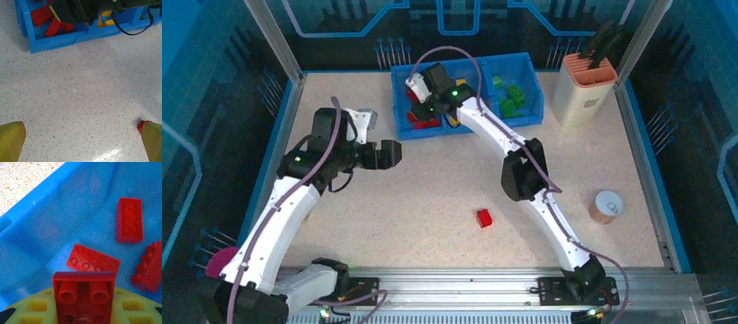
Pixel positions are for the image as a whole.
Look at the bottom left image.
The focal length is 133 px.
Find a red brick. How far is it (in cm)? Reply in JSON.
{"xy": [83, 297], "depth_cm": 7.2}
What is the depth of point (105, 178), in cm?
16.0
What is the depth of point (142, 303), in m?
0.066
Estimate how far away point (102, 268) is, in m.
0.163
